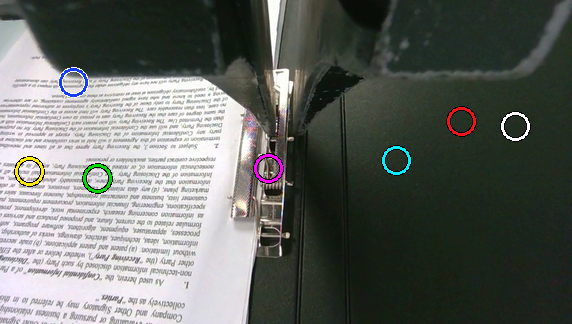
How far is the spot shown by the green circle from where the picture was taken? It's 0.161 m away.
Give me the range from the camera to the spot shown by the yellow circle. Approximately 0.171 m.
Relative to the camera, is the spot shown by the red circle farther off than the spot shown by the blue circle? No
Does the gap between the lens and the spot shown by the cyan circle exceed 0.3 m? No
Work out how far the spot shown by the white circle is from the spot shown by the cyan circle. Best guess: 0.060 m.
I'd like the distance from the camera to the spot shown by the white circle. Around 0.140 m.
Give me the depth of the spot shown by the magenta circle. About 0.144 m from the camera.
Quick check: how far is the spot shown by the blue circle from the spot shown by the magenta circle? My estimate is 0.159 m.
